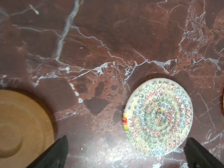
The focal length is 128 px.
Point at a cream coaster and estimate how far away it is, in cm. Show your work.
Pixel: (158, 116)
Edges: (141, 84), (174, 150)
Span in pixels = sqrt((174 - 141)^2 + (150 - 84)^2) = 74 px
Actual span: about 10.9 cm
Distance from the camera = focal length * actual span / span in pixels = 128 * 10.9 / 74 = 18.9 cm
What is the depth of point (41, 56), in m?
0.15
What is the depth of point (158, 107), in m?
0.18
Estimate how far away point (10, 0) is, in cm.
14.1
